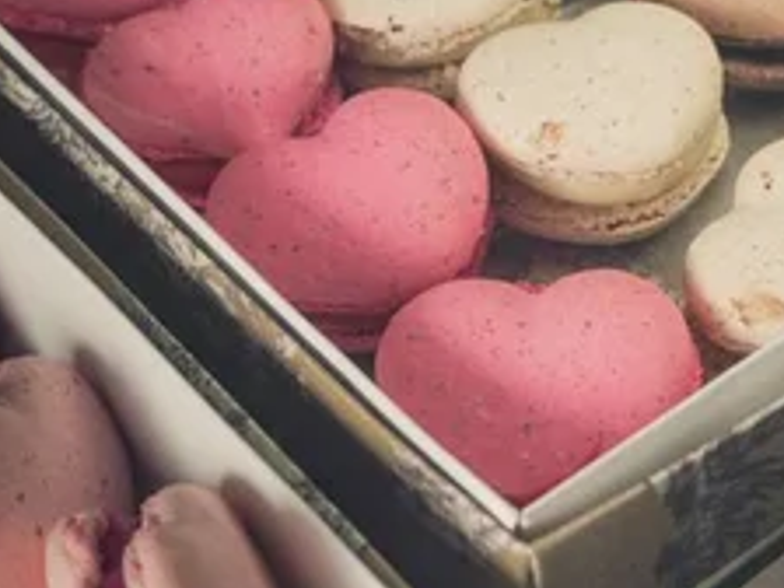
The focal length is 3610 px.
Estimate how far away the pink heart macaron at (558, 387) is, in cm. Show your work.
Opposite edges: (429, 436), (656, 283)
Real size ≈ 4.4 cm
Size in the image = sqrt((656 - 429)^2 + (436 - 283)^2) = 274 px
Distance from the camera = focal length * real size / size in the image = 3610 * 4.4 / 274 = 58.0 cm
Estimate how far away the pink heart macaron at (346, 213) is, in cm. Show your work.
Opposite edges: (261, 276), (471, 129)
Real size ≈ 4.2 cm
Size in the image = sqrt((471 - 261)^2 + (276 - 129)^2) = 256 px
Distance from the camera = focal length * real size / size in the image = 3610 * 4.2 / 256 = 59.2 cm
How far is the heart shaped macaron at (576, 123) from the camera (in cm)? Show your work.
Opposite edges: (456, 103), (724, 103)
Real size ≈ 4.6 cm
Size in the image = 724 - 456 = 268 px
Distance from the camera = focal length * real size / size in the image = 3610 * 4.6 / 268 = 62.0 cm
